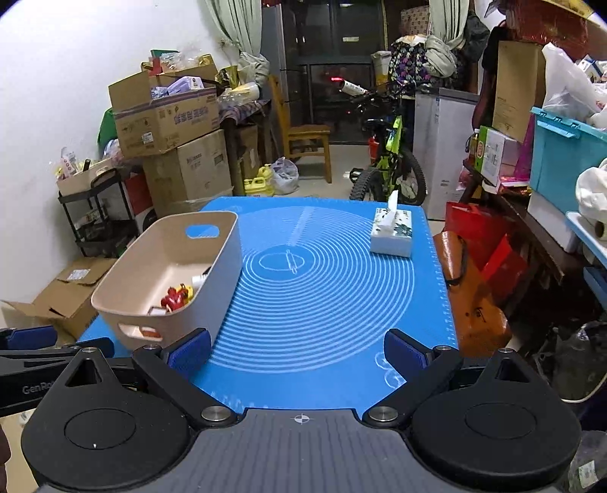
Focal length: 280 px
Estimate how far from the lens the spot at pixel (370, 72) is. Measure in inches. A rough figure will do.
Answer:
102 in
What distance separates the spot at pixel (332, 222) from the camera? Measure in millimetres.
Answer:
744 mm
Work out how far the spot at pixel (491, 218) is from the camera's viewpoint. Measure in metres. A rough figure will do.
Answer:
1.01 m
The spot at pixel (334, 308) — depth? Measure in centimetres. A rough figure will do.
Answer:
49 cm
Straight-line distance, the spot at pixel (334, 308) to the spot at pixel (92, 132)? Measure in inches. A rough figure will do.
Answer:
64 in
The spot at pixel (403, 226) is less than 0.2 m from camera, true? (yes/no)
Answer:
no
